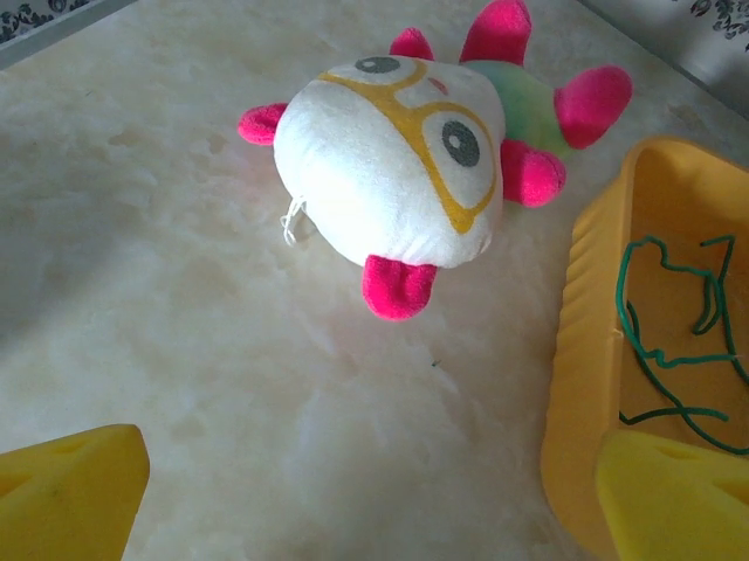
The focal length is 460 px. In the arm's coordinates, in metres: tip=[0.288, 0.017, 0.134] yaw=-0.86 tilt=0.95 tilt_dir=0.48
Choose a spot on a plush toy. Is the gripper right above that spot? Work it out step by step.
Plush toy: pixel (402, 149)
Going straight down, the gripper lands at: (282, 481)
Offset right in the image ≈ 0.026 m
Offset up in the image ≈ 0.123 m
Image right, in the arm's axes = (cos(yaw), sin(yaw)) = (cos(-0.86), sin(-0.86)) = (0.652, -0.758)
Image up, in the arm's axes = (-sin(yaw), cos(yaw)) = (0.758, 0.652)
Move = offset right × image right + offset up × image up = 0.026 × (0.652, -0.758) + 0.123 × (0.758, 0.652) = (0.110, 0.060) m
Goal = tip + move = (0.288, 0.017) + (0.110, 0.060) = (0.398, 0.077) m
Length of the move = √(0.110² + 0.060²) = 0.125 m
Lined up (within 0.02 m)? 0.125 ≥ 0.02, so no
